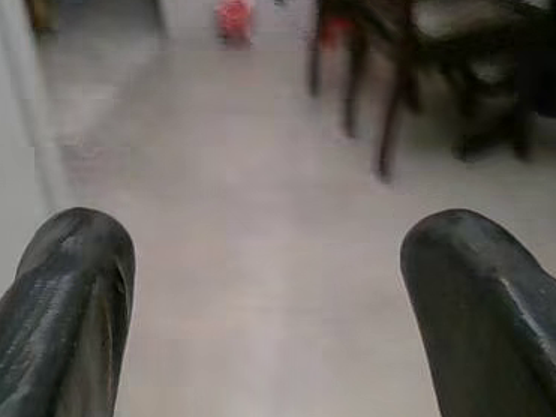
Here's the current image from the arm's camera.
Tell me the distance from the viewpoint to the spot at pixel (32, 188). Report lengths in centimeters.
Depth: 41.8 cm.
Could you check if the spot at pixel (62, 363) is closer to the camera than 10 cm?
yes
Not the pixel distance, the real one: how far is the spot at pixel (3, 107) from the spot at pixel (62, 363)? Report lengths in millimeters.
Close to 363 mm.
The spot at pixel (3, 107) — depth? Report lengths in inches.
15.1 in, roughly.
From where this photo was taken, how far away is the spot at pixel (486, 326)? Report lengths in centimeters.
Around 7.7 cm.
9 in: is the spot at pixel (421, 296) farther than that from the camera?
no
